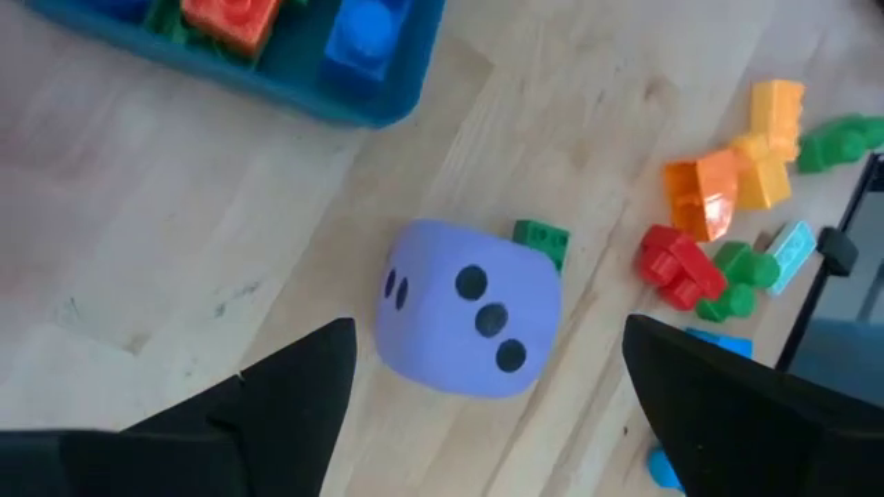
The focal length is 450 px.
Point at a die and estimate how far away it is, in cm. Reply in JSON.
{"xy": [471, 287], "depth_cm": 20.7}
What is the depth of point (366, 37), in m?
0.20
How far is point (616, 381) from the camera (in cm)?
34.3
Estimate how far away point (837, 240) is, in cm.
41.3
